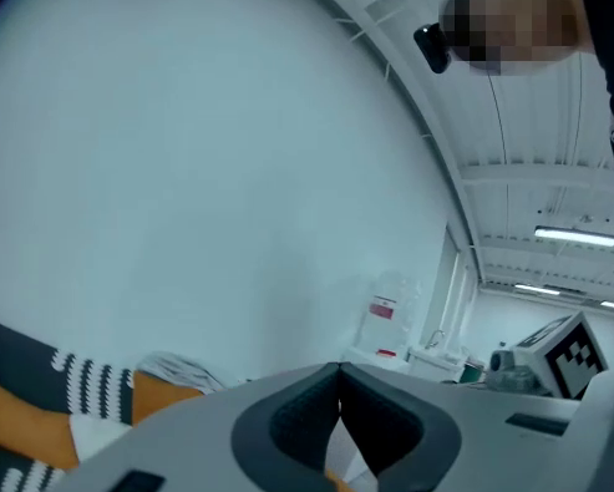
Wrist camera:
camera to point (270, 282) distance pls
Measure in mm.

707 mm.

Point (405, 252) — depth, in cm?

124.1 cm.

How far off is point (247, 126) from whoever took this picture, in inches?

25.3 in.

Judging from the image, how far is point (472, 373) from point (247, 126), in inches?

123.7 in.

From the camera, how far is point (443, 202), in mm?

1690 mm.

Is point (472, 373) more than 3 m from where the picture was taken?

No.

